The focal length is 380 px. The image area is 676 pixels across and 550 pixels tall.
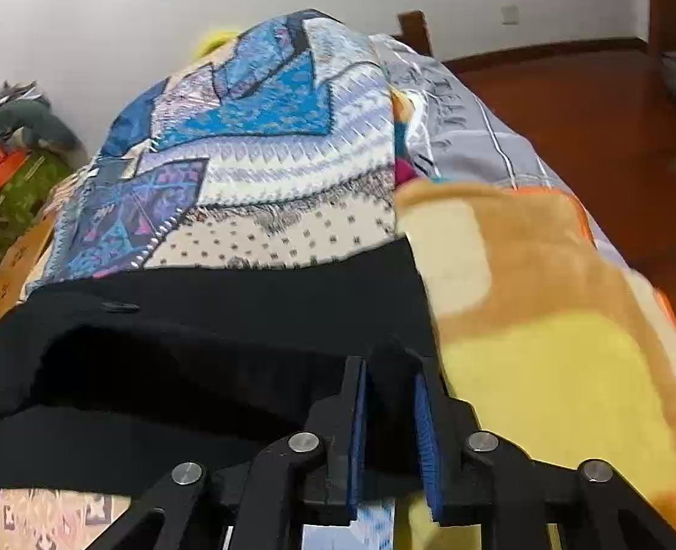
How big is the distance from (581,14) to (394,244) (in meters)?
1.997

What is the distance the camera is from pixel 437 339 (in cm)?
21.4

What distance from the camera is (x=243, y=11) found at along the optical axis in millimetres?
1231

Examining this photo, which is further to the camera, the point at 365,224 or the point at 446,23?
the point at 446,23

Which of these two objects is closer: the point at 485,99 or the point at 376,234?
the point at 376,234

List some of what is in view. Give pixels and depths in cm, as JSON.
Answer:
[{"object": "orange-yellow blanket", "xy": [547, 363], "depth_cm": 16.8}]

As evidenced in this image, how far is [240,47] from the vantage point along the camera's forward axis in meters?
0.684

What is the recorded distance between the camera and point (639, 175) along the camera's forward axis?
2.827ft

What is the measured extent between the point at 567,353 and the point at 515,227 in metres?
0.118

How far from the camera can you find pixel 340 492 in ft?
0.213

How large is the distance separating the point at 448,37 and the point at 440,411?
1775mm

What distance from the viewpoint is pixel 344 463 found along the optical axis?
0.072 m

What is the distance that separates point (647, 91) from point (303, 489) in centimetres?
188.9

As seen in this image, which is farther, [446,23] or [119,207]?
[446,23]

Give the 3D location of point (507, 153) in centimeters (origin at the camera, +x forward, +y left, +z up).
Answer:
(34.4, -17.1, 12.6)

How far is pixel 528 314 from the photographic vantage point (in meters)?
0.192

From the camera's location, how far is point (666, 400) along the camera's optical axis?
0.400ft

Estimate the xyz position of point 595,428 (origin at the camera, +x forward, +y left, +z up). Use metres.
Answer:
(0.135, -0.119, -0.073)
